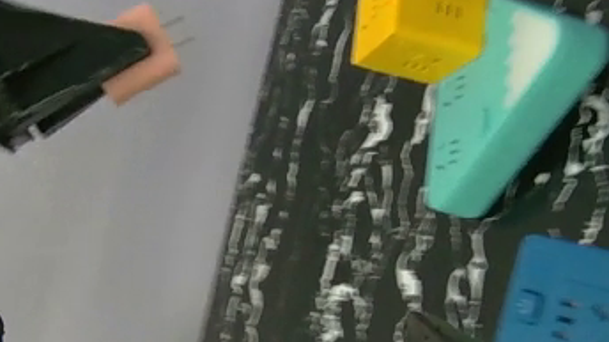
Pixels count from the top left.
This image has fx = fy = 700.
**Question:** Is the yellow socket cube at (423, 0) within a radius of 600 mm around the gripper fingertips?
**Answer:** yes

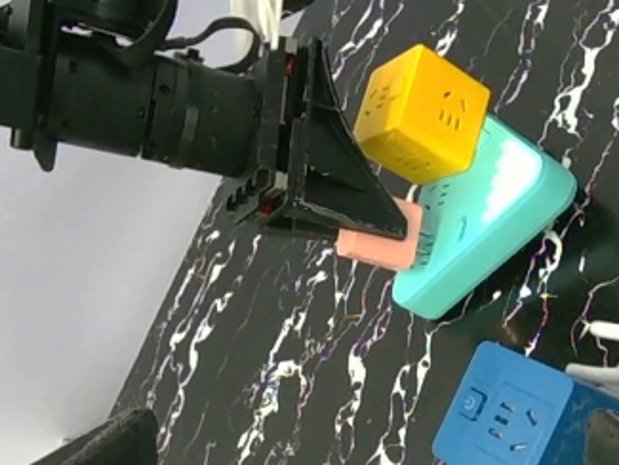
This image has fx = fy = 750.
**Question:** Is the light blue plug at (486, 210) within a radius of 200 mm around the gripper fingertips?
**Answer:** no

